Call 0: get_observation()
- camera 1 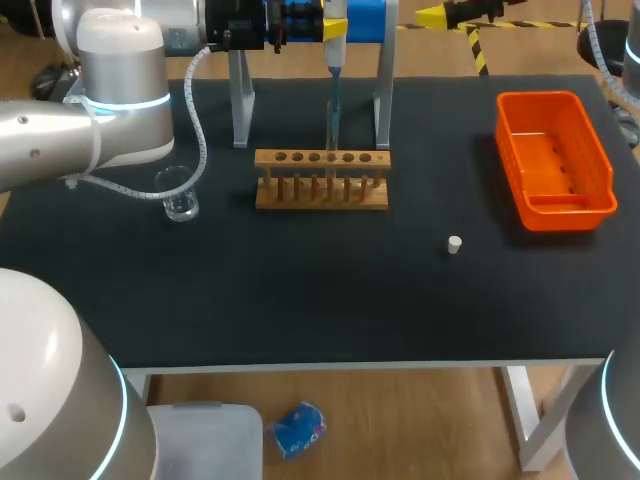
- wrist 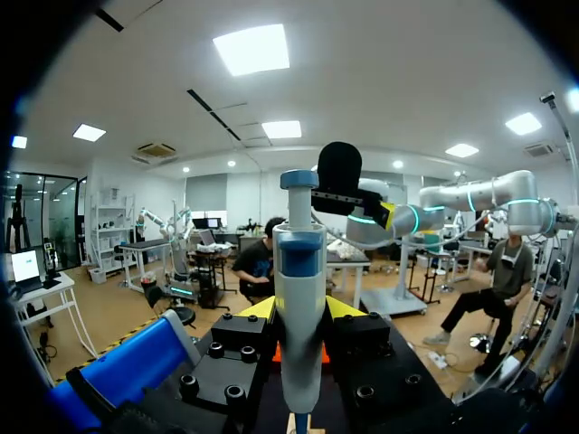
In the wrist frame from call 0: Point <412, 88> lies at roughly 1.5 m from the camera.
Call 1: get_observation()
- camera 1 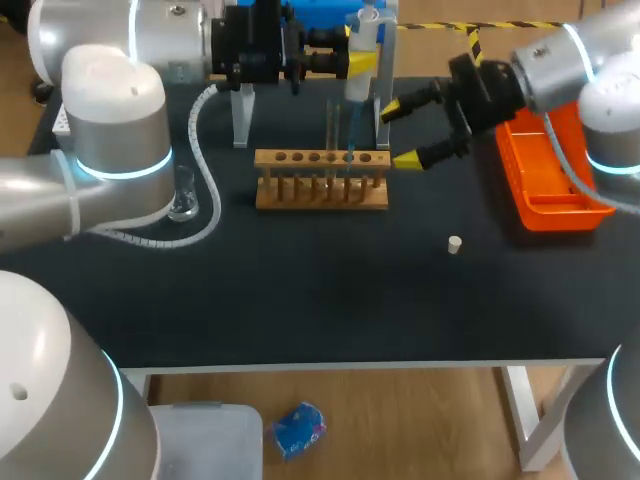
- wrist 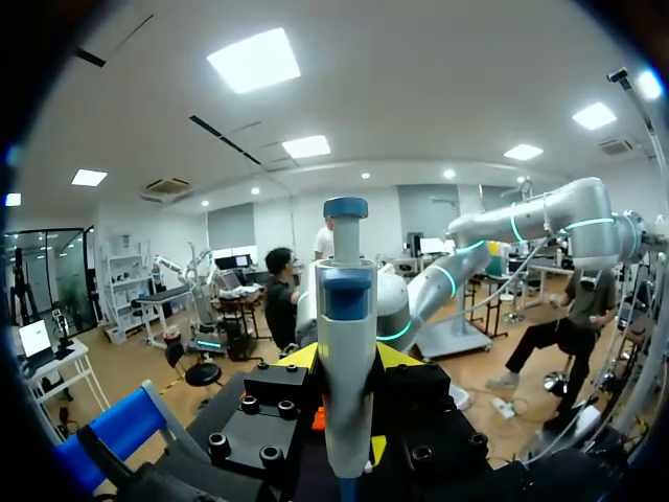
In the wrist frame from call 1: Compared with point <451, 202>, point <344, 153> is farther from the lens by 1.1 m.
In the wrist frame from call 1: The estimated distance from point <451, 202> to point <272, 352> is 2.7 m.
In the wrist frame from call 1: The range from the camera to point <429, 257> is 4.8 m.
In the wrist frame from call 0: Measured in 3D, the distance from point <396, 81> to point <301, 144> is 2.4 m.
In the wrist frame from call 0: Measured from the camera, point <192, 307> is 2.1 m away.
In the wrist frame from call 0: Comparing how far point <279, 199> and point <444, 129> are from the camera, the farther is point <279, 199>.
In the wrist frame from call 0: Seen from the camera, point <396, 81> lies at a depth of 1.4 m.
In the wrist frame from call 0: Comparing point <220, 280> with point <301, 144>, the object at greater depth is point <301, 144>.
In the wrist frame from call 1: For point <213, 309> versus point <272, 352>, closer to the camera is point <272, 352>.
